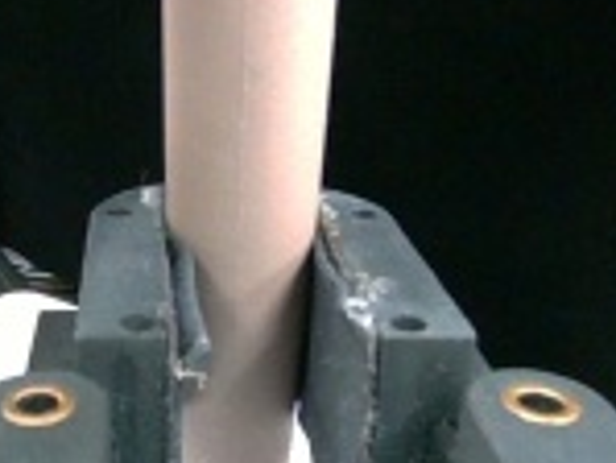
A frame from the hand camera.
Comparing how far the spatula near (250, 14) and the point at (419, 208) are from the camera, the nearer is the spatula near (250, 14).
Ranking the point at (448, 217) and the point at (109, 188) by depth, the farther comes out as the point at (109, 188).
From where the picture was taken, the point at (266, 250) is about 9 centimetres away.
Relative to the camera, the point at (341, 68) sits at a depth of 119 centimetres.
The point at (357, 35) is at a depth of 117 centimetres.
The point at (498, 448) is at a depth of 7 centimetres.
